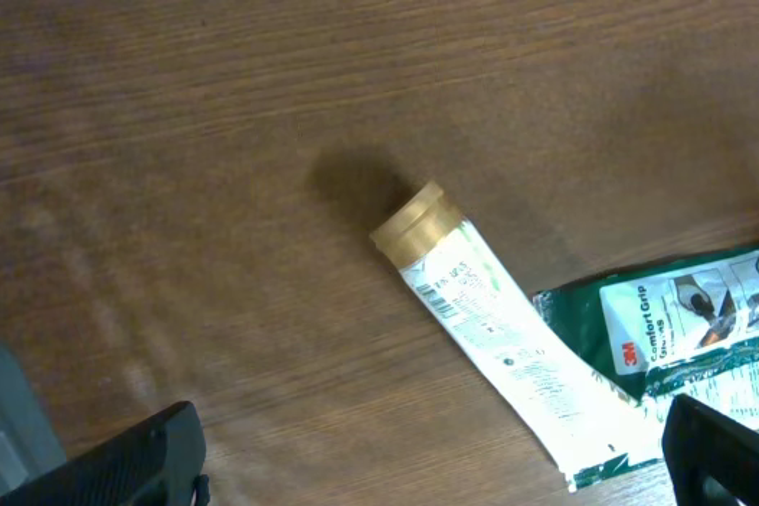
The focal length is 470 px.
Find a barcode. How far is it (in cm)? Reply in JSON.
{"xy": [442, 309], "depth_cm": 25.3}
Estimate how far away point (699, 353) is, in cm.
31.6
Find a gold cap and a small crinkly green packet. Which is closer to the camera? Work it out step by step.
Gold cap: pixel (427, 218), depth: about 23.8 cm
Small crinkly green packet: pixel (753, 329), depth: about 31.5 cm
Compare the depths: 23.8 < 31.5
Closer to the camera: gold cap
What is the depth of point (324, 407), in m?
0.288
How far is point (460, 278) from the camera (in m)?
0.244
